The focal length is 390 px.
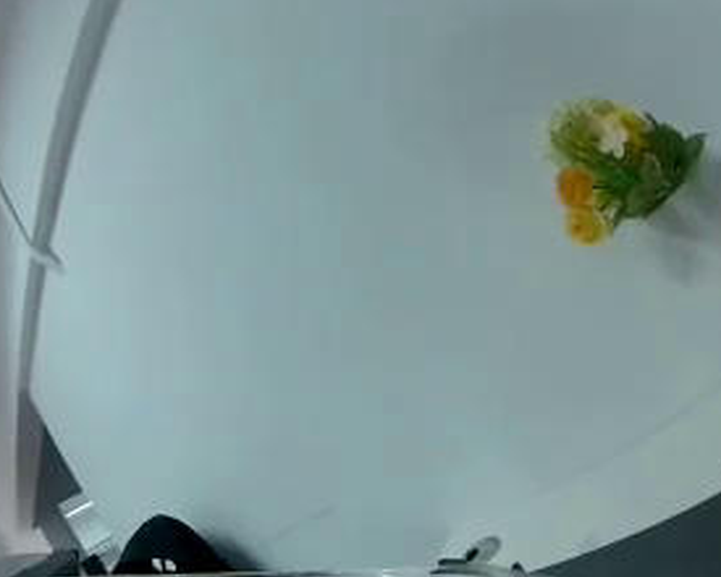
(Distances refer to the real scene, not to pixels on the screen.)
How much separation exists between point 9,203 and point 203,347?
108.3 centimetres

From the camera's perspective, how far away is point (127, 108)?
0.809 meters

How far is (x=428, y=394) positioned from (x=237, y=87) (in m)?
0.618

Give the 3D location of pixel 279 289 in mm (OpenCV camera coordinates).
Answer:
(-143, 1, 702)

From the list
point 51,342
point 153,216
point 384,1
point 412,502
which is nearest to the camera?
point 384,1

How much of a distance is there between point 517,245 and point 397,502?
467 millimetres

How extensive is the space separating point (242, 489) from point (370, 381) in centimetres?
47.5

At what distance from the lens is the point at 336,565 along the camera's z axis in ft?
2.416

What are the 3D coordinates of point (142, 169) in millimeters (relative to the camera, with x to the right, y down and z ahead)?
(-482, -292, 817)

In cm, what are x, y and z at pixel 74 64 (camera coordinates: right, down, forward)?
(-68.8, -61.8, 80.7)

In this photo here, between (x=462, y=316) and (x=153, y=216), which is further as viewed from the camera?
(x=153, y=216)

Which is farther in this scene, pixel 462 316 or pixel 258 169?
pixel 258 169

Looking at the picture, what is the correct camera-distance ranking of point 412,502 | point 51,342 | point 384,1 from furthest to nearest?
1. point 51,342
2. point 412,502
3. point 384,1

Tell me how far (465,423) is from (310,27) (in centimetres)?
65.5

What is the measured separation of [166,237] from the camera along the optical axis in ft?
2.675

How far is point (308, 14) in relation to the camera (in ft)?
1.940

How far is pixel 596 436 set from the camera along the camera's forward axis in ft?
1.649

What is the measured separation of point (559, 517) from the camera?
1.532ft

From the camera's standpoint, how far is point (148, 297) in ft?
2.887

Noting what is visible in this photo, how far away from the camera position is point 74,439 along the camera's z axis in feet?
4.259

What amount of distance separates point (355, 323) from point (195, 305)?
382mm

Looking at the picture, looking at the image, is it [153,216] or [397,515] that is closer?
[397,515]

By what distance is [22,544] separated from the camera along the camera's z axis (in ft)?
9.990
